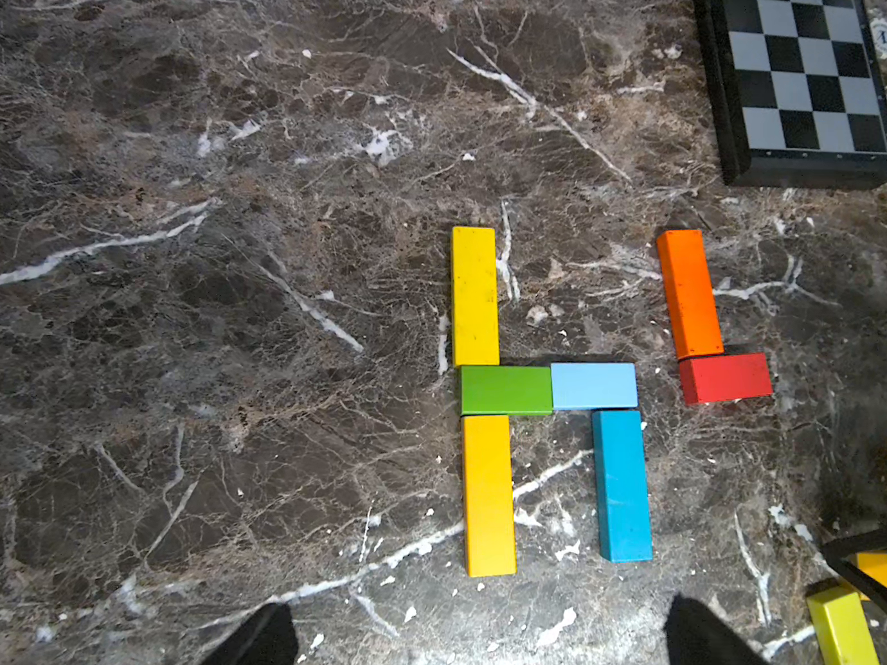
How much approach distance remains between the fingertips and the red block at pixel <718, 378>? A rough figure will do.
21cm
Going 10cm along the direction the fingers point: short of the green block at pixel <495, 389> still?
Yes
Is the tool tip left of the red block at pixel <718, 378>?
Yes
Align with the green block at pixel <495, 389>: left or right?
Right
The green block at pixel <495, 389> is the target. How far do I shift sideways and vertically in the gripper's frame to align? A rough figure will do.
1cm to the right, 5cm down
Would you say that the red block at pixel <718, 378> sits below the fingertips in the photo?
No
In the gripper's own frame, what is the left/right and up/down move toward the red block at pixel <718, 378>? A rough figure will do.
17cm to the right, 5cm down
